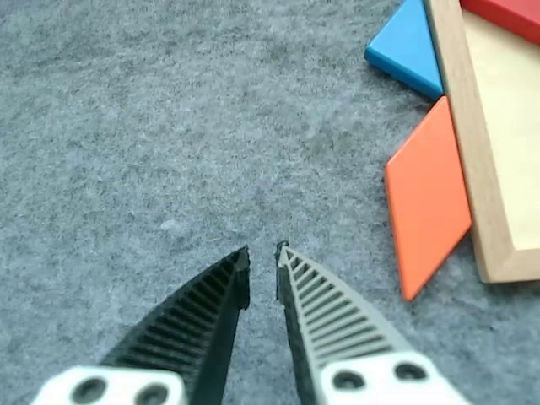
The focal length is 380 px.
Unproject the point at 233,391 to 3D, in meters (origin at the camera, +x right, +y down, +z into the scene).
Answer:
(-0.014, 0.070, 0.142)

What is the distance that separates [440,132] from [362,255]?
0.052 m

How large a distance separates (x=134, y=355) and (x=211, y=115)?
109mm

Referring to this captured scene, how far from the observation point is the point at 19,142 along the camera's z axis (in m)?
0.184

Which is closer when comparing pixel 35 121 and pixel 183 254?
pixel 183 254

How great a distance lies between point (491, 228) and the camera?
12.8 centimetres

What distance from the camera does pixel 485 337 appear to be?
129mm

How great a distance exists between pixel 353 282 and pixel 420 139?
0.188 ft

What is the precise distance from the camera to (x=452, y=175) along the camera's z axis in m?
0.133

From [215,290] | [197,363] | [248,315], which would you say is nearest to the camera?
[197,363]

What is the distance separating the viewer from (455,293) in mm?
134

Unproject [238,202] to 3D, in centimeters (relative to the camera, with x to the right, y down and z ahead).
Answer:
(-1.3, 0.0, 15.6)

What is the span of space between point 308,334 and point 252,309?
0.058m

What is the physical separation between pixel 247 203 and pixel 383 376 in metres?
0.092

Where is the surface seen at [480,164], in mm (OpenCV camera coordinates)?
(73, -13, 132)

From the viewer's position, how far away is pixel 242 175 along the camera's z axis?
0.158m

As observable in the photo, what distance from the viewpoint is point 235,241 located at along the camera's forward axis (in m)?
0.153

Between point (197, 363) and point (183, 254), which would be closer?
point (197, 363)

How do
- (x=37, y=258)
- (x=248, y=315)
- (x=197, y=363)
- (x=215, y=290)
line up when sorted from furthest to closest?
(x=37, y=258)
(x=248, y=315)
(x=215, y=290)
(x=197, y=363)

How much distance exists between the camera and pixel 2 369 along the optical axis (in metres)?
0.161

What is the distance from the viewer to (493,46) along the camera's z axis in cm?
14.7

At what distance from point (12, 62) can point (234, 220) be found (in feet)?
0.482
